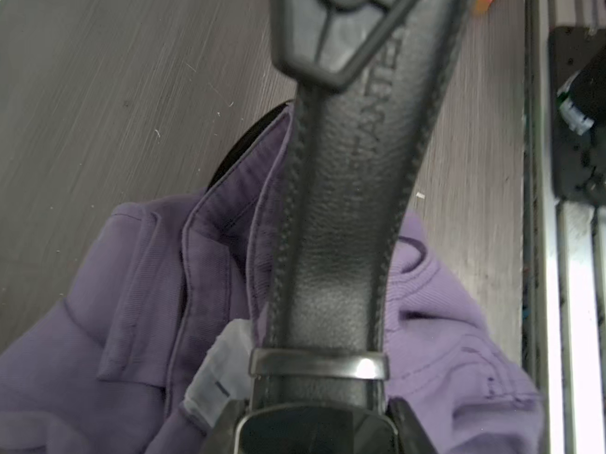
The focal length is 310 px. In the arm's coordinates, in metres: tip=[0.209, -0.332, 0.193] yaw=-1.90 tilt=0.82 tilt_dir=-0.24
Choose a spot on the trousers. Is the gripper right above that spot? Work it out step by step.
Trousers: pixel (129, 316)
Spot straight below the gripper: (311, 420)
Error right in the picture: about -0.139 m
Error up in the picture: about 0.045 m
Picture right, in the arm's axes = (cos(yaw), sin(yaw)) = (cos(-1.90), sin(-1.90)) = (-0.323, -0.946)
Picture up, in the arm's axes = (-sin(yaw), cos(yaw)) = (0.946, -0.323)
Move = error right * picture right + error up * picture up = -0.139 * (-0.323, -0.946) + 0.045 * (0.946, -0.323) = (0.087, 0.117) m
Target = tip + move = (0.209, -0.332) + (0.087, 0.117) = (0.296, -0.215) m
Distance to move = sqrt(0.087^2 + 0.117^2) = 0.146 m
Lined up (within 0.02 m)? 0.146 >= 0.02, so no
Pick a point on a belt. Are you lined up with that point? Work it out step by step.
Belt: pixel (334, 248)
Spot straight below the gripper: (311, 420)
Error right in the picture: about 0.009 m
Error up in the picture: about 0.042 m
Picture right, in the arm's axes = (cos(yaw), sin(yaw)) = (cos(-1.90), sin(-1.90)) = (-0.323, -0.946)
Picture up, in the arm's axes = (-sin(yaw), cos(yaw)) = (0.946, -0.323)
Move = error right * picture right + error up * picture up = 0.009 * (-0.323, -0.946) + 0.042 * (0.946, -0.323) = (0.037, -0.022) m
Target = tip + move = (0.209, -0.332) + (0.037, -0.022) = (0.246, -0.354) m
Distance to move = sqrt(0.037^2 + (-0.022)^2) = 0.043 m
Lined up (within 0.02 m)? 0.043 >= 0.02, so no
